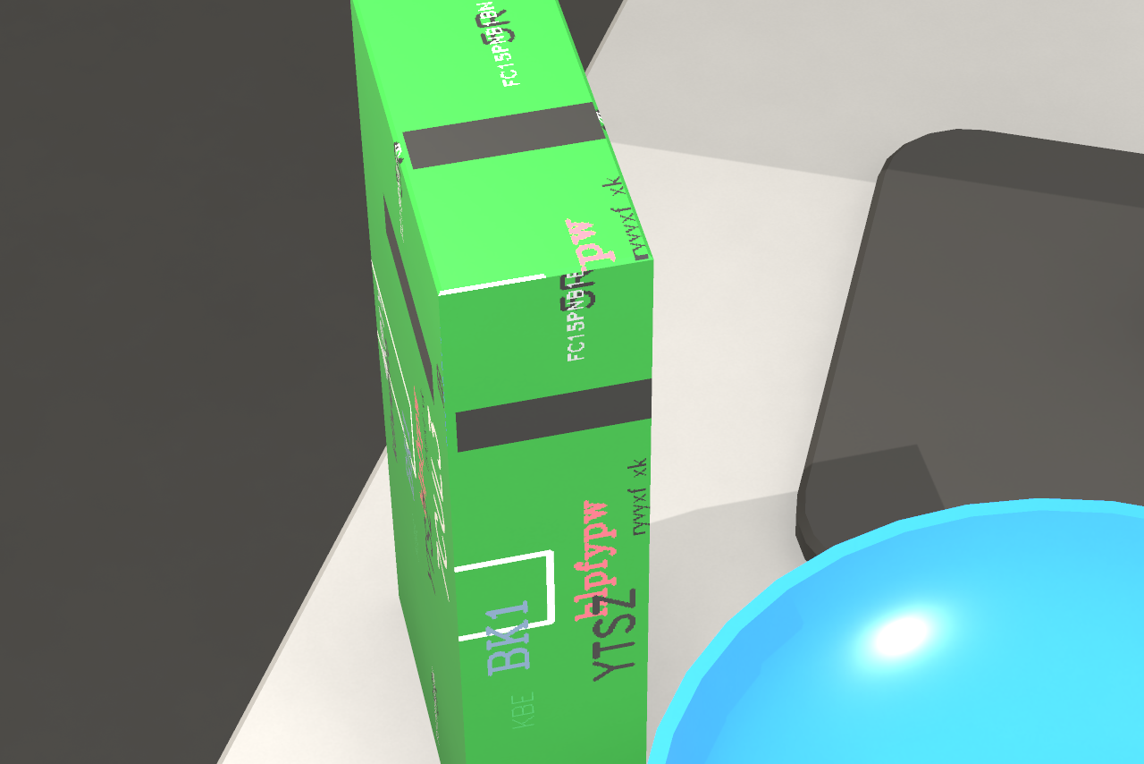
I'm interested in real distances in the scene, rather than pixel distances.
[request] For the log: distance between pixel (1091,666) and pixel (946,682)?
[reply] In the real scene, pixel (1091,666) and pixel (946,682) are separated by 2.7 cm, point to point.
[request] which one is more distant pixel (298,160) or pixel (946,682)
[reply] When pixel (298,160) and pixel (946,682) are compared by camera distance, the farther is pixel (298,160).
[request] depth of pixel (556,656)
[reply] The range from the camera to pixel (556,656) is 57.8 cm.
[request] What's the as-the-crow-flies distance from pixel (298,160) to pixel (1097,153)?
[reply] The distance of pixel (298,160) from pixel (1097,153) is about 121.8 cm.
